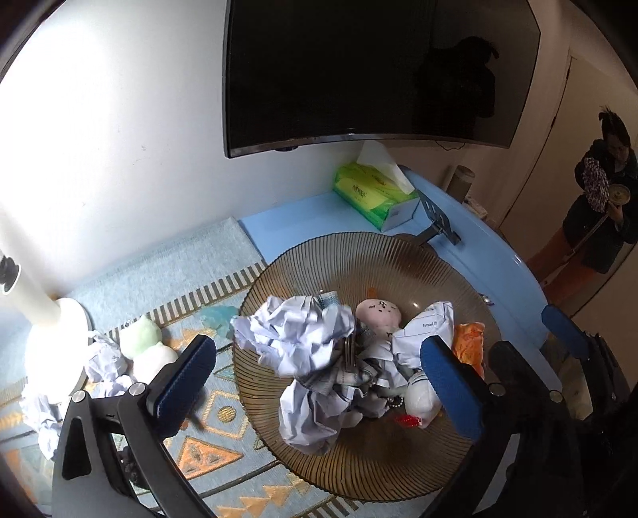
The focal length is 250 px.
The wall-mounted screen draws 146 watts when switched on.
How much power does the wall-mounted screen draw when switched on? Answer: The screen draws 146 watts when switched on.
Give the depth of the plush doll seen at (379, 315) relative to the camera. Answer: approximately 9.8 in
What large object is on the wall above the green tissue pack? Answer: A black screen
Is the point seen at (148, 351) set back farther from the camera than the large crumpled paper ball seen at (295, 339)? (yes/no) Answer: yes
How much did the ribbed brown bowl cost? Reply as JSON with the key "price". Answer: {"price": "can't tell from the photo"}
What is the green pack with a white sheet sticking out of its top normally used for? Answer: It dispenses tissues for wiping or cleaning.
